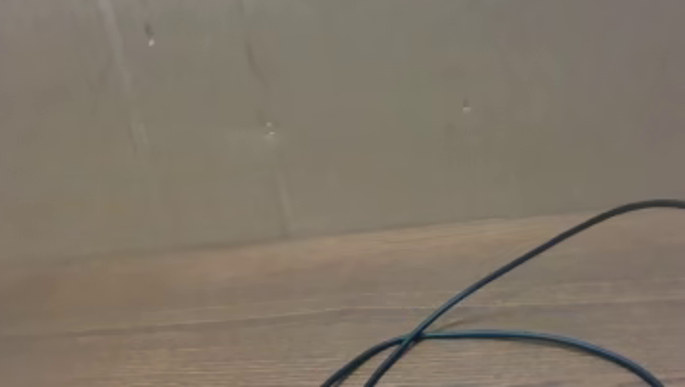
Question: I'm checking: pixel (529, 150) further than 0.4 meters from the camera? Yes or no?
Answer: Yes

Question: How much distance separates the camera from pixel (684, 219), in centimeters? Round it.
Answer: 56

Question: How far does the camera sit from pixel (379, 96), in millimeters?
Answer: 603

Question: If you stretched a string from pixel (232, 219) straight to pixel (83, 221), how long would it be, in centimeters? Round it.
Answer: 18

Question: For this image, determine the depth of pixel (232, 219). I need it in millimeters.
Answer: 667

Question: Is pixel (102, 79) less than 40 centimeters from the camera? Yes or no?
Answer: No

